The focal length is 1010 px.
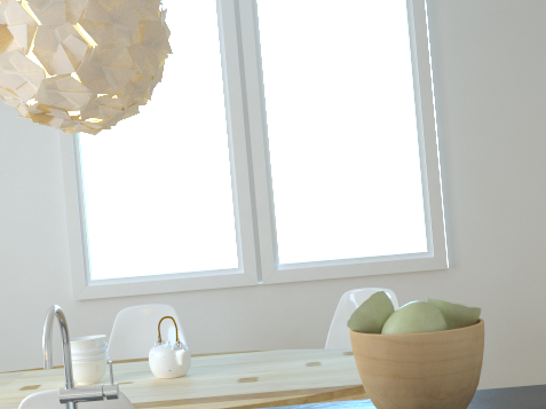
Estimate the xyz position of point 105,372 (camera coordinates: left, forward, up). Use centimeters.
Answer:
(62, 373, -62)

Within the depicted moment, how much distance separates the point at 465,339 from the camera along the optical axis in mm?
1480

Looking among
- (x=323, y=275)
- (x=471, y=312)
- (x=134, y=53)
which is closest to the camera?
(x=471, y=312)

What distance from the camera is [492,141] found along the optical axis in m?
5.12

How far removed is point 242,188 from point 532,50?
5.31ft

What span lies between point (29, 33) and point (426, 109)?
8.13 ft

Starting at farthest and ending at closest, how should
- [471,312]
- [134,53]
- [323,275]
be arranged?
[323,275] > [134,53] > [471,312]

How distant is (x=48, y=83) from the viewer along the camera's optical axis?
312 cm

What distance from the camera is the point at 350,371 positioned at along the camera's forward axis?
10.9 ft

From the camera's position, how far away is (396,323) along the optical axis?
1491mm

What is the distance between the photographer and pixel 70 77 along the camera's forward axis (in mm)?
3107

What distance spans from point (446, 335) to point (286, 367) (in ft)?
6.89

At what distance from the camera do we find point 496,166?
5125 millimetres

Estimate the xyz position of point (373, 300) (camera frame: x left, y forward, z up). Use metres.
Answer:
(-0.15, 1.53, -0.15)

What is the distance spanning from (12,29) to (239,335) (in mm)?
2411

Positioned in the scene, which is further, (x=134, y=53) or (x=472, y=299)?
(x=472, y=299)

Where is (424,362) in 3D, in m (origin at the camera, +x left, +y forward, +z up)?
(-0.22, 1.46, -0.23)

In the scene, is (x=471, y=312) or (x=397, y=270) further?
(x=397, y=270)

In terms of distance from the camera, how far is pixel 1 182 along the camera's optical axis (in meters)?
5.11

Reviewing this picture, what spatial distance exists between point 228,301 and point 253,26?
139cm

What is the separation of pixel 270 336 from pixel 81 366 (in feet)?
5.81

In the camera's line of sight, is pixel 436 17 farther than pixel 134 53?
Yes

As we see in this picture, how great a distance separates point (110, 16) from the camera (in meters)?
3.14
